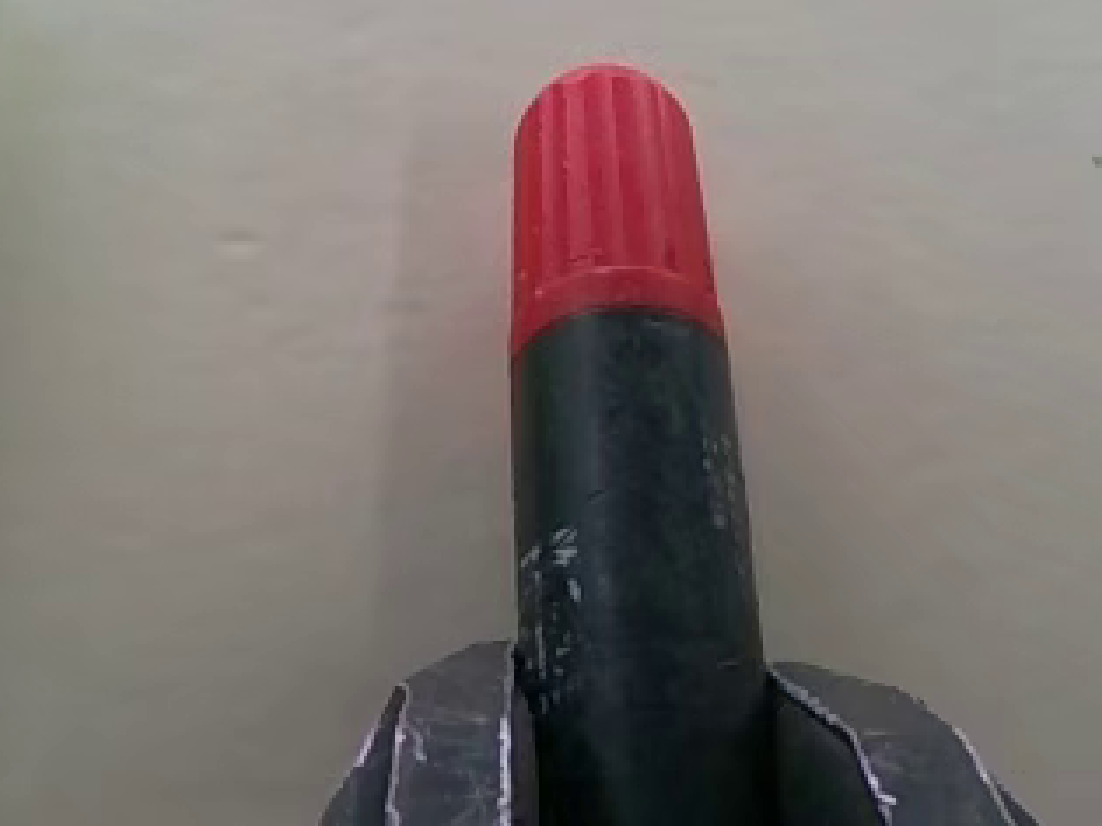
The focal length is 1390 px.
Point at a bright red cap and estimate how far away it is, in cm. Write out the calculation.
Location: (606, 215)
Edge pixels: (515, 213), (700, 194)
Size in the image = √((700 - 515)² + (213 - 194)²) = 186 px
Physical size ≈ 1.5 cm
Distance = focal length · physical size / size in the image = 1390 · 1.5 / 186 = 11.2 cm
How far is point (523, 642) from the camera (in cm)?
9.5
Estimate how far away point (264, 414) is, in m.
0.116
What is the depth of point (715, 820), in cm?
8.2
